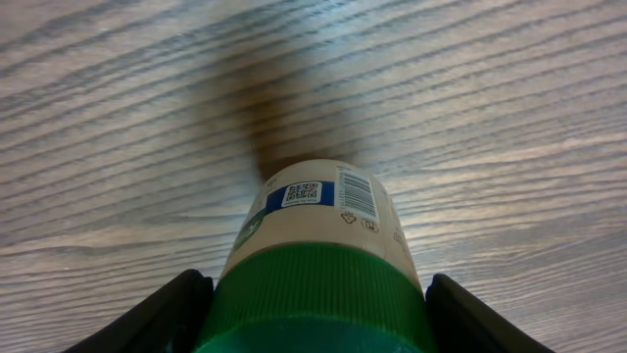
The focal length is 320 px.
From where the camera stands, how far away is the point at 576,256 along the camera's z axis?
0.704ft

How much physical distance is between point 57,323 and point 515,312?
0.307 metres

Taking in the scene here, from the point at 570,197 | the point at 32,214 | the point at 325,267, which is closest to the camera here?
the point at 325,267

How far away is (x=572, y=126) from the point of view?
0.587ft

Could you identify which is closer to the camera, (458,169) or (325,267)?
(325,267)

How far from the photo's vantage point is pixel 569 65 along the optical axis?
0.166 meters

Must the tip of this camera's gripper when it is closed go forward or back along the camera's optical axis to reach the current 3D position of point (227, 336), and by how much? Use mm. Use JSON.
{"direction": "back", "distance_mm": 29}

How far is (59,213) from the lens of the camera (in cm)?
16.8

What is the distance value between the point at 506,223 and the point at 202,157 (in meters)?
0.186

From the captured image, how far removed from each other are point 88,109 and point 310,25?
0.113 m

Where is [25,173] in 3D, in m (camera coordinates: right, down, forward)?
(-0.146, -0.002, 0.159)

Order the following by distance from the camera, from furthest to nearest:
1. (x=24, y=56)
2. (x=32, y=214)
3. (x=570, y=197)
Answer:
(x=570, y=197) → (x=32, y=214) → (x=24, y=56)

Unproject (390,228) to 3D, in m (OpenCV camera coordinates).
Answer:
(0.024, 0.017, 0.103)

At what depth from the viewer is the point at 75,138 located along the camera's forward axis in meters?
0.155

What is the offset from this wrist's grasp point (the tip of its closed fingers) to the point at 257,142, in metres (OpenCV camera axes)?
(-0.029, -0.052, 0.070)

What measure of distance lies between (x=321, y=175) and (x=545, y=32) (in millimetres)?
141

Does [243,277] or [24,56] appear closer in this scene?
[243,277]

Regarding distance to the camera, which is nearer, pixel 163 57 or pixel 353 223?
pixel 353 223

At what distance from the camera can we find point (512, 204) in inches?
7.64

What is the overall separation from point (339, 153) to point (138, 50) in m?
0.108

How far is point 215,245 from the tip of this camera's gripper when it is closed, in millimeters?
106

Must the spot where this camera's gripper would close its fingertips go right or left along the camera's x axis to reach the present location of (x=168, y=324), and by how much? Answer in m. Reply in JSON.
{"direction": "left", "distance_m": 0.031}

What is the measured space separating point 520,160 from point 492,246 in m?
0.059

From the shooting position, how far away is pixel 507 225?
0.654 ft

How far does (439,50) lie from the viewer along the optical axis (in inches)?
6.17

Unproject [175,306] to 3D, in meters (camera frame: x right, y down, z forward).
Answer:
(-0.032, 0.030, 0.074)

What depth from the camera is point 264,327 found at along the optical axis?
6.5 centimetres
